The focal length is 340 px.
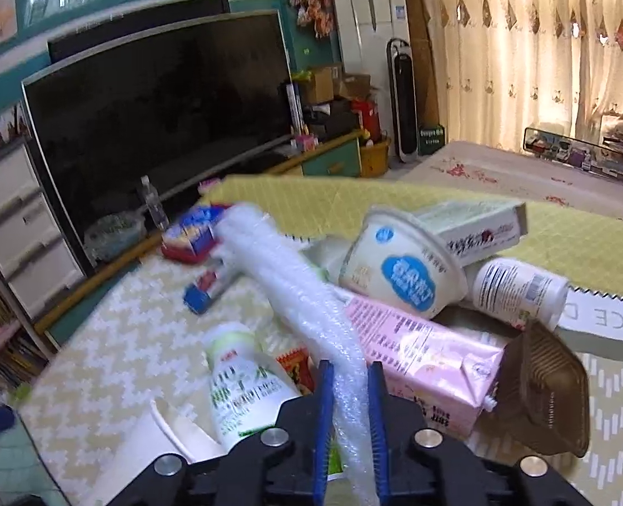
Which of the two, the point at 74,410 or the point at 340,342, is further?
the point at 74,410

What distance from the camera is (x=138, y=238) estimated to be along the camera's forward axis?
1305mm

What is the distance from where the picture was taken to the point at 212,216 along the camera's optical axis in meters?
0.416

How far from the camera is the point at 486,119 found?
90.07 inches

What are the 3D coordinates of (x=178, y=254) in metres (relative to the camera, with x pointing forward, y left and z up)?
(0.389, 0.159, 0.001)

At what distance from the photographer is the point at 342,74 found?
7.006 ft

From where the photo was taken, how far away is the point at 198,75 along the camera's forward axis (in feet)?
4.988

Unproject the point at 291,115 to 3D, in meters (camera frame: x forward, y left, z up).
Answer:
(1.956, 0.134, 0.835)

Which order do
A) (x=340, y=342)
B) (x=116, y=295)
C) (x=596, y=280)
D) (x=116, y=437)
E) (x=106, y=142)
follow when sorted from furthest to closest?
(x=106, y=142) > (x=116, y=295) > (x=596, y=280) > (x=116, y=437) > (x=340, y=342)

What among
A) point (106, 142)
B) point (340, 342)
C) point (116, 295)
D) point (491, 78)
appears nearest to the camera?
point (340, 342)

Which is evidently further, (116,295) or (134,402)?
(116,295)

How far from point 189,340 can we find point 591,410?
317mm

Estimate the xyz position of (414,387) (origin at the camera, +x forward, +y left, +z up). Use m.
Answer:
(0.159, -0.052, -0.068)

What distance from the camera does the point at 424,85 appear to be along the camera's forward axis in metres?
2.328

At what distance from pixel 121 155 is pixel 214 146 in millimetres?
520

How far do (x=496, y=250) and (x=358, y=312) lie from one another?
11.3 cm

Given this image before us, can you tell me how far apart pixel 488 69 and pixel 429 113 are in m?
0.615

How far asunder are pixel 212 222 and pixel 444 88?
8.626 feet

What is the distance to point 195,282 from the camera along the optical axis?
0.322 m

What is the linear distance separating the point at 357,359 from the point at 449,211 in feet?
0.554

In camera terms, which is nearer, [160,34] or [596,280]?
[596,280]

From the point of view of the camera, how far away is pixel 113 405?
0.758 feet

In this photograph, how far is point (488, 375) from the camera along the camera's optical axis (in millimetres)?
144
